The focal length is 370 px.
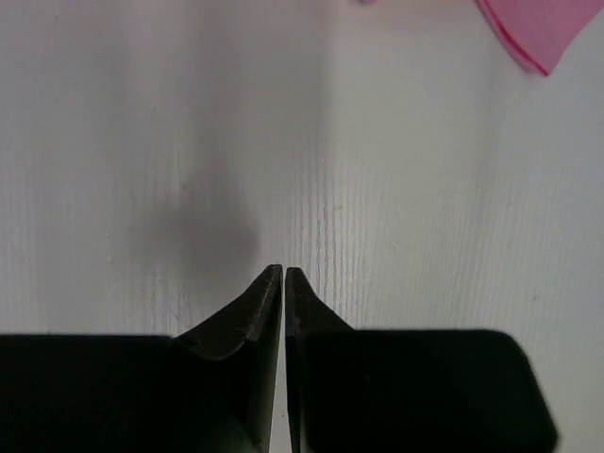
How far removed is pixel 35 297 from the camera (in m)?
0.161

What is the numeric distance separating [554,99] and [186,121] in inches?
7.63

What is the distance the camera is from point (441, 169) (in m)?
0.192

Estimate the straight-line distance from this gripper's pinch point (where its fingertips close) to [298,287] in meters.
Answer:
0.033

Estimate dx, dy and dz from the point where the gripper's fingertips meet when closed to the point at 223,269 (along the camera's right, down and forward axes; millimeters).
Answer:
(-30, 1, 27)

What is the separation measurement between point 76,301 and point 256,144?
10.8 cm

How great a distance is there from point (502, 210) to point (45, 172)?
22.7 centimetres

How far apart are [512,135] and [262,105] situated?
0.136m

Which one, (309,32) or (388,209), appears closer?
(309,32)

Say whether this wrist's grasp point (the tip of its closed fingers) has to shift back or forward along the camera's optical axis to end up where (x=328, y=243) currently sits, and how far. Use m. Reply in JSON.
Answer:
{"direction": "forward", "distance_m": 0.037}

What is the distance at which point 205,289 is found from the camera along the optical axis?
17.7 centimetres

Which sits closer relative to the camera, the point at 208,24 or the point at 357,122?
the point at 208,24

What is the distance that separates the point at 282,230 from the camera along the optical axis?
0.589 ft

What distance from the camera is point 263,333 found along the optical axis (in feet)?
0.270

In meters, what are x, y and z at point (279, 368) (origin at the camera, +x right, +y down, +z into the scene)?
(-0.010, 0.072, 0.194)

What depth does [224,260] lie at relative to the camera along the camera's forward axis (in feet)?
0.578

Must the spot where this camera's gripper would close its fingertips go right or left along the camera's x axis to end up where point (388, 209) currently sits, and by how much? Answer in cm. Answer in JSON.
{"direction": "right", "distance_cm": 5.2}

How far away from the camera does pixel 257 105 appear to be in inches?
6.52

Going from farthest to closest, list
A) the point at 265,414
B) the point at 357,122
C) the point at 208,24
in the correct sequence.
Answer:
the point at 357,122 > the point at 208,24 > the point at 265,414

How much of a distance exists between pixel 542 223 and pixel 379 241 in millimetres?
102

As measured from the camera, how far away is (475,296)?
0.698 feet

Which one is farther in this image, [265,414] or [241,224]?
[241,224]

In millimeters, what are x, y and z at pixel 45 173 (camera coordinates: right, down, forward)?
(-105, -25, 152)

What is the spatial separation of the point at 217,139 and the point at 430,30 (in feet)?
0.378

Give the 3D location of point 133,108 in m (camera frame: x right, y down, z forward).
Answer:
(-0.070, -0.053, 0.155)

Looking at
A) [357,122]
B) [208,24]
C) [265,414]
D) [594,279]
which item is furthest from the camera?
[594,279]

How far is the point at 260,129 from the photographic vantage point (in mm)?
168
